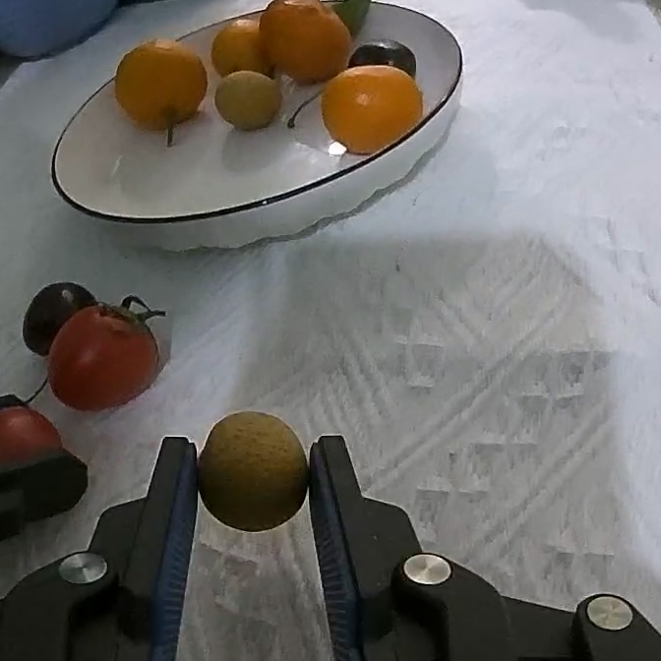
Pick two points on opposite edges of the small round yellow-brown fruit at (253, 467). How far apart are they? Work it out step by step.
Actual span: about 2.6 cm
Endpoints: (253, 410), (253, 532)
Span in the image = 532 - 410 = 122 px
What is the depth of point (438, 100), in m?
0.21
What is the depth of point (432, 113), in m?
0.19
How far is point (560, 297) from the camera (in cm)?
15.7
